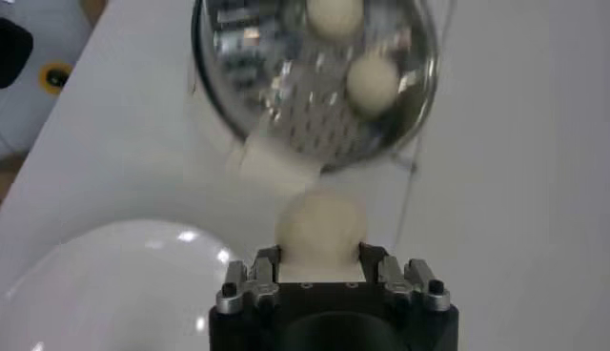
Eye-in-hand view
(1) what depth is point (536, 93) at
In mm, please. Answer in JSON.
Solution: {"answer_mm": 839}
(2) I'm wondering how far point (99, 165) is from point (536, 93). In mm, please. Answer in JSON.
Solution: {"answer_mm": 1014}
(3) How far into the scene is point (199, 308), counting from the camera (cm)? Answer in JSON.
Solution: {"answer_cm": 45.3}
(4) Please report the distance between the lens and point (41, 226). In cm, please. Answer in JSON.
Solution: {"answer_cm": 38.7}
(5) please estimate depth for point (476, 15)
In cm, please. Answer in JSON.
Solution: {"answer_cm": 76.2}
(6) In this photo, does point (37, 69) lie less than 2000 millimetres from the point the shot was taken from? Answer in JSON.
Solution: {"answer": true}
